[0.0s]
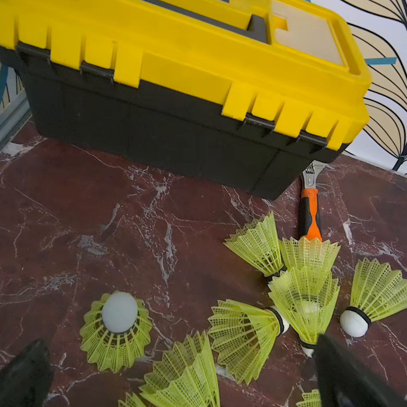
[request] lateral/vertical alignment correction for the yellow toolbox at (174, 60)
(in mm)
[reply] 7 mm to the left, then 80 mm up
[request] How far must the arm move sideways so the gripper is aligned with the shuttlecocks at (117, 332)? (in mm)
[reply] 47 mm to the left
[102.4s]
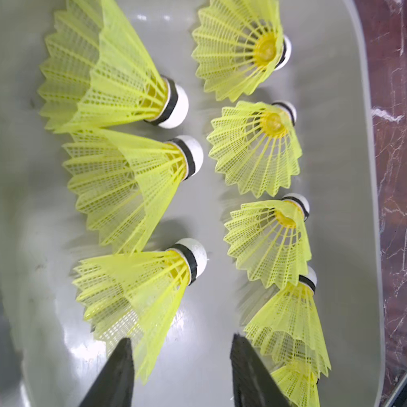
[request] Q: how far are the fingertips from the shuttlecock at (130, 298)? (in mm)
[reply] approx. 37 mm
